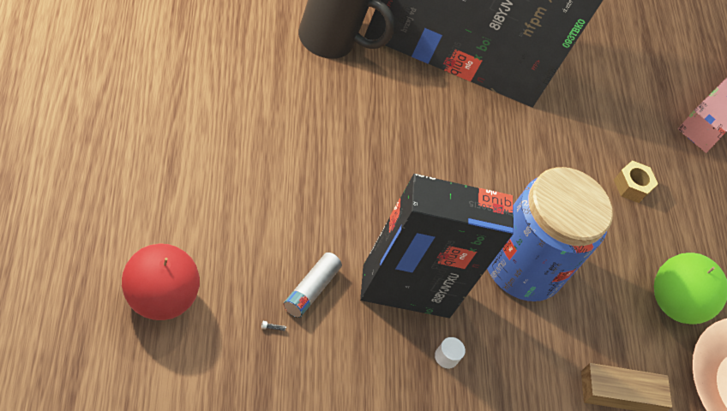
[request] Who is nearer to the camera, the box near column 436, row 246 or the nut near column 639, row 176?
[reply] The box.
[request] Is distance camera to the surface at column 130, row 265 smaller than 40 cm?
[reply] No.
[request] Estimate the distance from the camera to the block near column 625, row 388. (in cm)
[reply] 101.3 cm.
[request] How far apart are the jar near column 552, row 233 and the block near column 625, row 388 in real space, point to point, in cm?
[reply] 17.7 cm.
